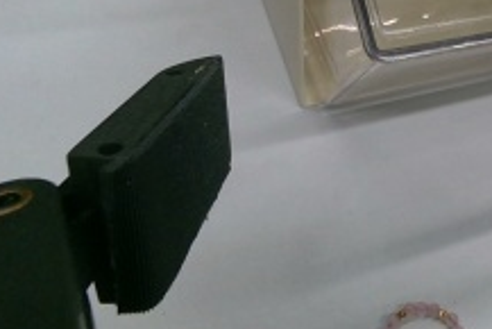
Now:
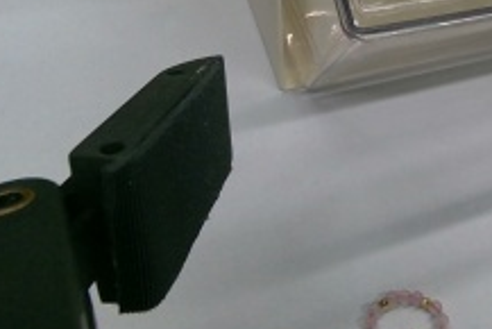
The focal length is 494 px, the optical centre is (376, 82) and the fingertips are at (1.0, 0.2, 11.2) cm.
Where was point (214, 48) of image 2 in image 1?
[235, 66]
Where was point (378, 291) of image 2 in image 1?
[396, 302]
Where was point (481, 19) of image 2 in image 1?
out of view
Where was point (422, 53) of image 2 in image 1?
[438, 72]
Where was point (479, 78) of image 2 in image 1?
out of view
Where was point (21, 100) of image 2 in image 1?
[55, 116]
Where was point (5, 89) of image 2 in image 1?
[40, 105]
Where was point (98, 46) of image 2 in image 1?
[125, 64]
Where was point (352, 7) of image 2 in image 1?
[374, 30]
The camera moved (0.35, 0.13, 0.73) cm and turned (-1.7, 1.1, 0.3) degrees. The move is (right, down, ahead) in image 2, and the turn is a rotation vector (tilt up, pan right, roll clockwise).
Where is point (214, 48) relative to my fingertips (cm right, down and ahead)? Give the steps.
Same point in image 1: (235, 66)
Lens distortion: small, but the point shifts too little to triangulate reliably
Estimated depth ≈ 23.6 cm
Right of the camera = (x - centre x) · depth / focal length = (214 - 376) · 23.6 / 494 = -7.7 cm
Down from the camera = (y - centre y) · depth / focal length = (48 - 82) · 23.6 / 494 = -1.6 cm
Offset = (right, down, depth) - fingertips = (-7.7, -1.6, 23.6) - (1.0, 0.2, 11.2) = (-8.7, -1.8, 12.4) cm
Would closing now pinch that exact spot? no
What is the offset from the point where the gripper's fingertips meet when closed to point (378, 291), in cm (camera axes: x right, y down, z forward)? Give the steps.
Same point in image 1: (396, 302)
Lens distortion: small
Corrected for the turn = (396, 302) rotated by (1.7, -1.1, -0.3) degrees = (387, 284)
Disparity in x = 387 - 378 = 9 px, too small to triangulate
Estimated depth ≈ 17.6 cm
Right of the camera = (x - centre x) · depth / focal length = (378 - 376) · 17.6 / 494 = 0.1 cm
Down from the camera = (y - centre y) · depth / focal length = (291 - 82) · 17.6 / 494 = 7.4 cm
Offset = (right, down, depth) - fingertips = (0.1, 7.4, 17.6) - (1.0, 0.2, 11.2) = (-0.9, 7.2, 6.4) cm
Would closing now pinch that exact spot? no
